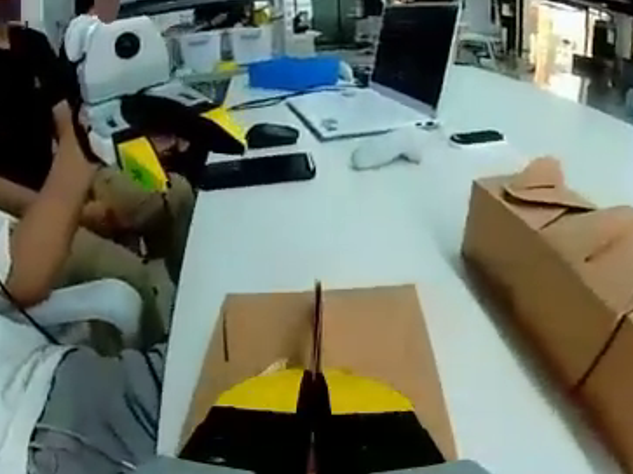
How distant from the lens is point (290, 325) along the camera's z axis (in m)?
0.153

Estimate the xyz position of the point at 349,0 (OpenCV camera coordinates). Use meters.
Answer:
(0.539, -3.690, 4.883)

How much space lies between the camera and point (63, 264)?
1.265ft

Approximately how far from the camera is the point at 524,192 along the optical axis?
273 millimetres

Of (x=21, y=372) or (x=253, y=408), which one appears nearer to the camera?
(x=253, y=408)

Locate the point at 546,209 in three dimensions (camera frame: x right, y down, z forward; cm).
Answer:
(18.7, -1.7, 25.6)

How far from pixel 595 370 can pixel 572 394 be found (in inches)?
1.23

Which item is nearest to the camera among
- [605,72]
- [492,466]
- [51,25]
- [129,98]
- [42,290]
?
[492,466]

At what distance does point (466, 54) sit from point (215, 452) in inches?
216.70

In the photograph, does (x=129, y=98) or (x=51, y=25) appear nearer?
(x=129, y=98)

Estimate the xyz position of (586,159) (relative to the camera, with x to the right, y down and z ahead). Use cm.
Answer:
(51.2, -13.1, 54.4)

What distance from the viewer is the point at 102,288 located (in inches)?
16.85

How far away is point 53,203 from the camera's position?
1.129 ft

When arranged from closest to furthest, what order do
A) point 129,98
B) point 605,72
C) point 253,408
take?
1. point 253,408
2. point 129,98
3. point 605,72

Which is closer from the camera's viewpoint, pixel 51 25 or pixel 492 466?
pixel 492 466

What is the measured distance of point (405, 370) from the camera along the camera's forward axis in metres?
0.129

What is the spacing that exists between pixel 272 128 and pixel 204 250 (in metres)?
0.334

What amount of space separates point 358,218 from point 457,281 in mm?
147

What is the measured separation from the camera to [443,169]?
0.527 m

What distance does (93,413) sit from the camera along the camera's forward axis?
27.8 centimetres

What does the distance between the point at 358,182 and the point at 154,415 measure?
15.40 inches

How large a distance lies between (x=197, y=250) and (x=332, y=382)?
313 mm

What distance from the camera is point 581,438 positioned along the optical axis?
0.568 feet
